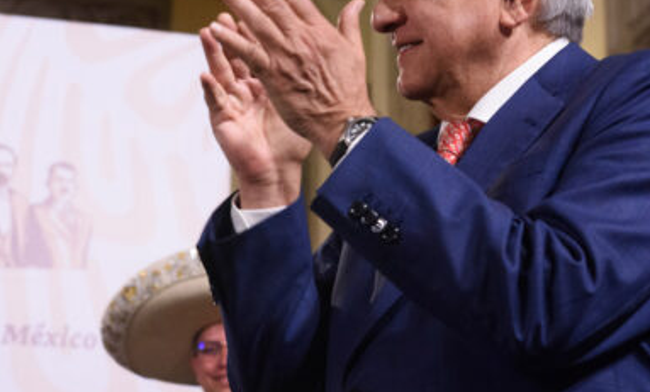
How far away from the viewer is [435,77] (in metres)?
1.65

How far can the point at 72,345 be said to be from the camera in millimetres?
3695

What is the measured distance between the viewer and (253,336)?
164 cm

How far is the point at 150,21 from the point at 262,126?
9.64 m

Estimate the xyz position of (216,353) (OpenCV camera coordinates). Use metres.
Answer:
(-0.29, 0.43, 3.86)

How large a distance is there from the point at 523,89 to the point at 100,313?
2356mm

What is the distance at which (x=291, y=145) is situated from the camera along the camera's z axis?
159 centimetres

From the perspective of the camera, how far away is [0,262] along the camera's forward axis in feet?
12.2

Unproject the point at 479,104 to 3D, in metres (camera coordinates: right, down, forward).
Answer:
(0.17, -0.10, 1.63)

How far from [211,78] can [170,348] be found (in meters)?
2.24

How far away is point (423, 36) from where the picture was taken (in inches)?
65.1

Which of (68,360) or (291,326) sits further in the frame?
(68,360)

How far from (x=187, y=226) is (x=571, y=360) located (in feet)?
8.67

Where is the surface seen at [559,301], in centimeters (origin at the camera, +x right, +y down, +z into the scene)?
(21, 9, 126)

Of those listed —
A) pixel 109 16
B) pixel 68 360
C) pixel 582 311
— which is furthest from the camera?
pixel 109 16

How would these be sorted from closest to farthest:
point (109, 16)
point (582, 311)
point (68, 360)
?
point (582, 311)
point (68, 360)
point (109, 16)

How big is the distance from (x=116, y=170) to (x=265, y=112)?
2.28m

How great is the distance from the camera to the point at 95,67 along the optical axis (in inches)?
156

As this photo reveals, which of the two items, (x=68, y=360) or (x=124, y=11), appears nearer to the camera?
(x=68, y=360)

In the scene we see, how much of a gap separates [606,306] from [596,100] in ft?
0.90

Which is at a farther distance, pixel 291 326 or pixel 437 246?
pixel 291 326

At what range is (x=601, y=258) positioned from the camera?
1.28 meters

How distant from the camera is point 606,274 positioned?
1.28 metres
